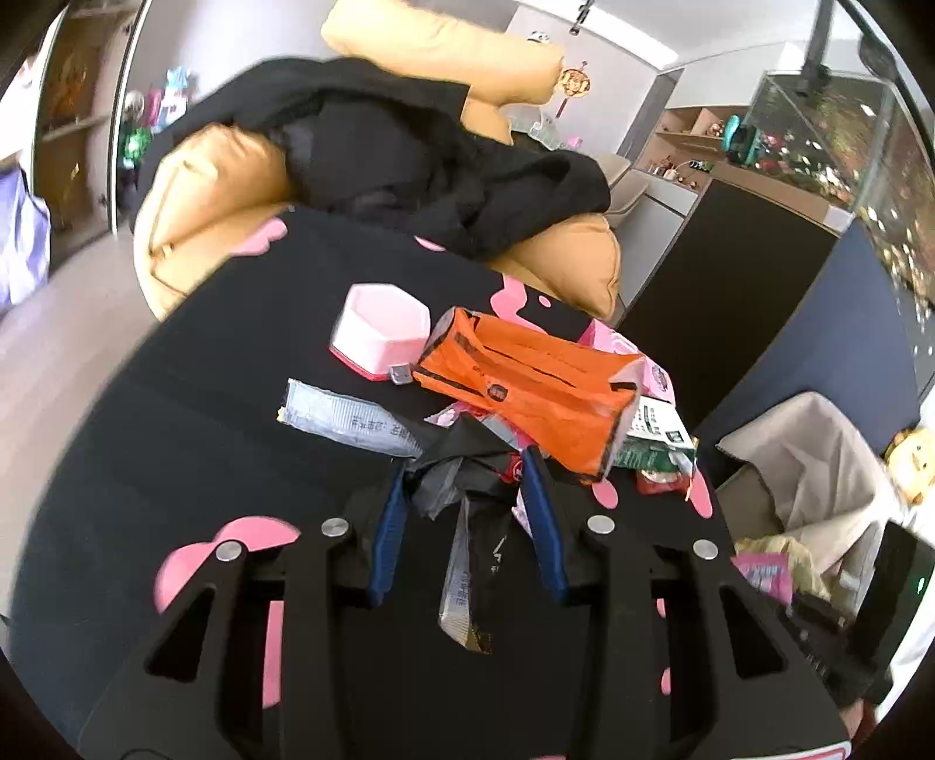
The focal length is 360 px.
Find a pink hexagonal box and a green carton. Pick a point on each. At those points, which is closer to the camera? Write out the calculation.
Pink hexagonal box: at (383, 328), depth ~ 21.9 cm
Green carton: at (655, 439), depth ~ 24.5 cm
Depths: 21.9 < 24.5
Closer to the camera: pink hexagonal box
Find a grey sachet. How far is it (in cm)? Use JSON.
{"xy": [345, 418], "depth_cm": 11.7}
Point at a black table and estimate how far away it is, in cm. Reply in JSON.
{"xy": [176, 410], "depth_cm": 14.6}
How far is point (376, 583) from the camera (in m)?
0.07
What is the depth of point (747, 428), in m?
0.47
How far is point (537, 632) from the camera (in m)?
0.15
